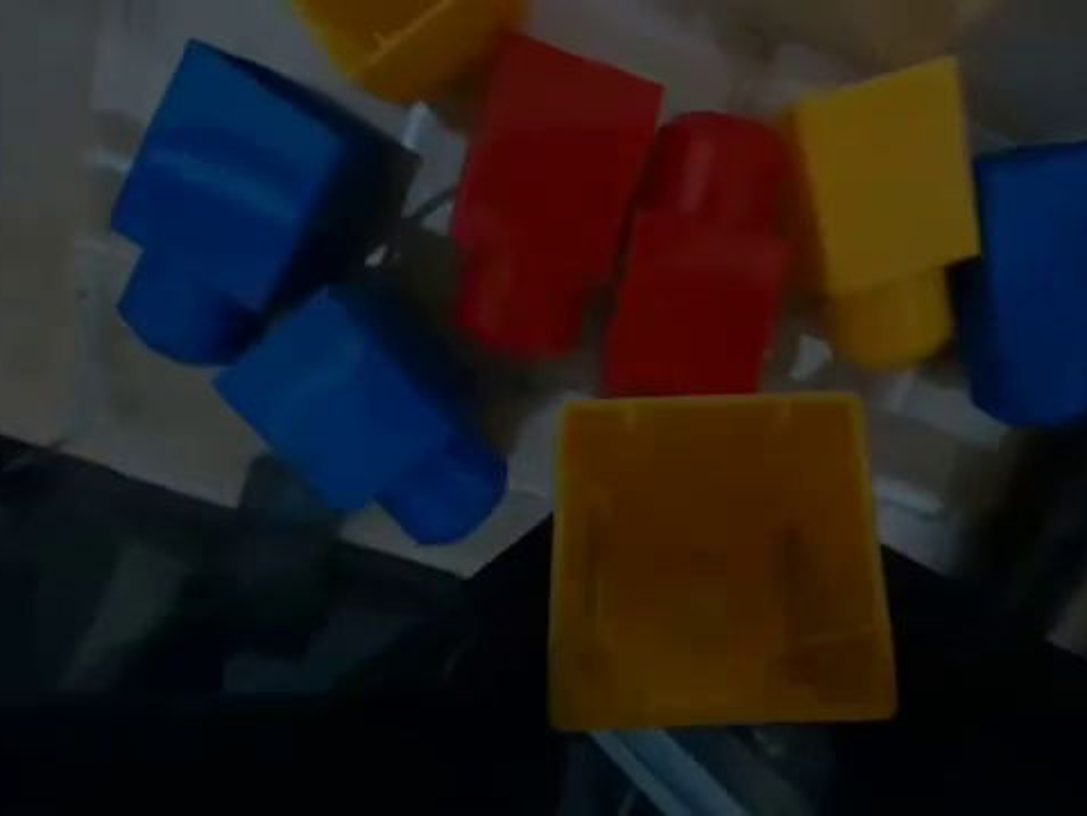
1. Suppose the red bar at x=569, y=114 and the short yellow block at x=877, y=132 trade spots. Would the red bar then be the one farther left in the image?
no
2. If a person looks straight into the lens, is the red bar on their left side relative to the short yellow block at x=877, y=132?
no
